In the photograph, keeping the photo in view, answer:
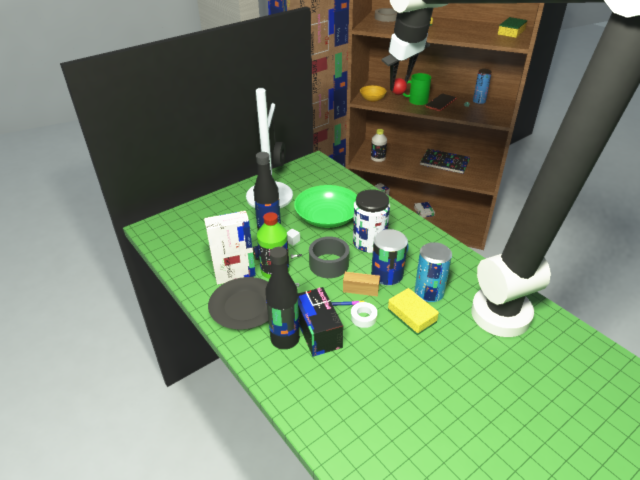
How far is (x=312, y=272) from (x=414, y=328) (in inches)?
11.04

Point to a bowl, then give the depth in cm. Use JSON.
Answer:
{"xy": [326, 205], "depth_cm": 142.5}

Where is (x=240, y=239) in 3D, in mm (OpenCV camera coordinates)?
(-172, -1, 1140)

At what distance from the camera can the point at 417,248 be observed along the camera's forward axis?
1290mm

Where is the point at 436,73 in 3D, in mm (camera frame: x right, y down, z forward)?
(501, -716, 2266)

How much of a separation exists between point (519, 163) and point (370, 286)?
7.136ft

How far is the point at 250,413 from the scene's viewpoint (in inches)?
69.74

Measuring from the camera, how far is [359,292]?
3.825 feet

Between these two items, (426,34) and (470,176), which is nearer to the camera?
(426,34)

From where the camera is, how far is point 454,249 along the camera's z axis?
1285 mm

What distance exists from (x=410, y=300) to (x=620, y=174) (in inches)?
92.68

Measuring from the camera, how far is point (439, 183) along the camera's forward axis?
7.488 ft

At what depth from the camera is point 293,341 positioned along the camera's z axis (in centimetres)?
104.7

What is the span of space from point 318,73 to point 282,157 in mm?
956

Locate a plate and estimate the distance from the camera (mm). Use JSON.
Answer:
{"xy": [239, 303], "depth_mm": 1147}

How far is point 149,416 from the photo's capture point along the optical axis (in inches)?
69.55

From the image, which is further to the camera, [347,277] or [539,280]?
[347,277]

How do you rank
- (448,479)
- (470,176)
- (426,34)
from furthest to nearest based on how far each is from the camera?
1. (470,176)
2. (426,34)
3. (448,479)

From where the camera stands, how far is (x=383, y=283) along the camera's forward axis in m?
1.184
